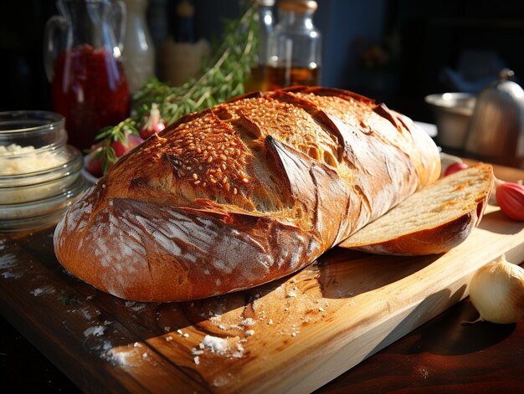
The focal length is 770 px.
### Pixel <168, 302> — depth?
20.5 inches.

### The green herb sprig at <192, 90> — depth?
29.7 inches.

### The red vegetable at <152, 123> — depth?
27.2 inches.

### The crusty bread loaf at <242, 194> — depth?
20.7 inches.

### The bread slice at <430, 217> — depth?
22.9 inches.

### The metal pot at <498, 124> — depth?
31.1 inches.

